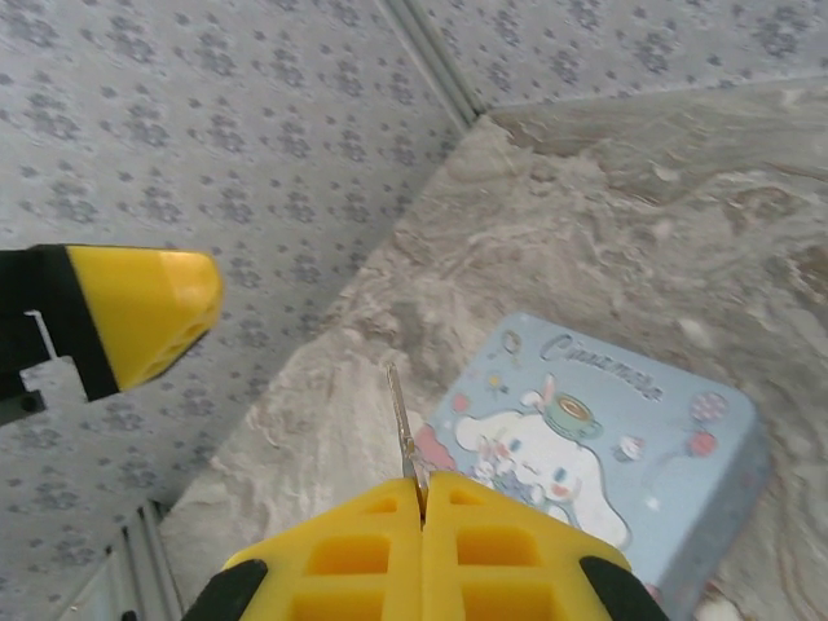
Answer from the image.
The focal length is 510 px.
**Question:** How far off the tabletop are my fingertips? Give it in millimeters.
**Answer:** The tips are 259 mm up.

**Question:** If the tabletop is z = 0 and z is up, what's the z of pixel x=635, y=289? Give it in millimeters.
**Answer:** Its height is 0 mm.

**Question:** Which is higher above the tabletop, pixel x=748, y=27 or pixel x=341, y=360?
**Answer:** It's pixel x=748, y=27.

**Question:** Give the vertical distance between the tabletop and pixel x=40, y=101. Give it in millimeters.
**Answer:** Its height is 370 mm.

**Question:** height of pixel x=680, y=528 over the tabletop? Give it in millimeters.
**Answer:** It's 75 mm up.

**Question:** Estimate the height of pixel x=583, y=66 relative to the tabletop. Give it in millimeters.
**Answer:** Its height is 31 mm.

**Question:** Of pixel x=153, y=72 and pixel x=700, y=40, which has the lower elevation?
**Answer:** Pixel x=700, y=40 is lower.

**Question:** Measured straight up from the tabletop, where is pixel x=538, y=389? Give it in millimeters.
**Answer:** Its height is 75 mm.

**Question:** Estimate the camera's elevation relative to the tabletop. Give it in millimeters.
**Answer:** The camera is at 336 mm.

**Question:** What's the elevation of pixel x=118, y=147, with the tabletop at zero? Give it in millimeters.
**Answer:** It's 295 mm up.

